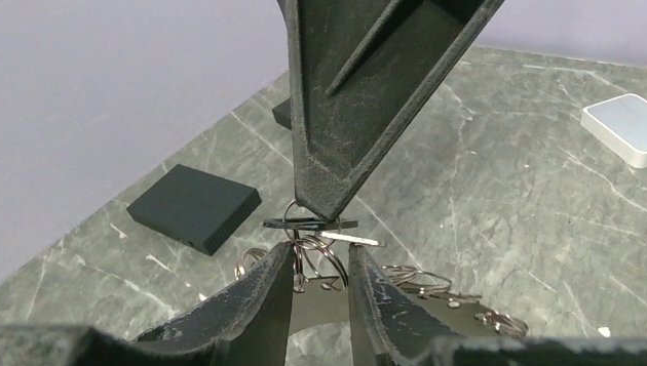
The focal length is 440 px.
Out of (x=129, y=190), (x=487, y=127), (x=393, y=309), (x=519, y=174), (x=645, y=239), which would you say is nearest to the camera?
(x=393, y=309)

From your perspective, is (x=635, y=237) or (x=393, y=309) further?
(x=635, y=237)

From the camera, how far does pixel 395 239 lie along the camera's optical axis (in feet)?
1.578

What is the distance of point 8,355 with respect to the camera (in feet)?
0.109

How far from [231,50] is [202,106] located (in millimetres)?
106

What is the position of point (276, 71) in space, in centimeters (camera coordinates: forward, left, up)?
(84.5, 8.7, 21.0)

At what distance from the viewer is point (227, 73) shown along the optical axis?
2.524 feet

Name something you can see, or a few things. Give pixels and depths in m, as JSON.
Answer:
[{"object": "white box", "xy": [639, 129], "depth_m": 0.485}, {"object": "black box", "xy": [193, 207], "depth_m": 0.569}]

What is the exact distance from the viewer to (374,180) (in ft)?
1.840

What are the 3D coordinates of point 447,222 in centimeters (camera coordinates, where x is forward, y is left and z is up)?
(48.2, -13.6, -4.4)

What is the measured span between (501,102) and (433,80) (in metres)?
0.545

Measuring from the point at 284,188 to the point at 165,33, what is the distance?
303mm

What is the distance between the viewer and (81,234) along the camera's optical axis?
62.5cm

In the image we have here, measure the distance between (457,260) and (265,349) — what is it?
382 mm

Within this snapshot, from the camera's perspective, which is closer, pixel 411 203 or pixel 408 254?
pixel 408 254

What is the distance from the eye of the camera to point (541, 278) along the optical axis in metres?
0.403

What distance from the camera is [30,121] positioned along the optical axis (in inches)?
22.69

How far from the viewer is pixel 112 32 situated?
0.618 meters
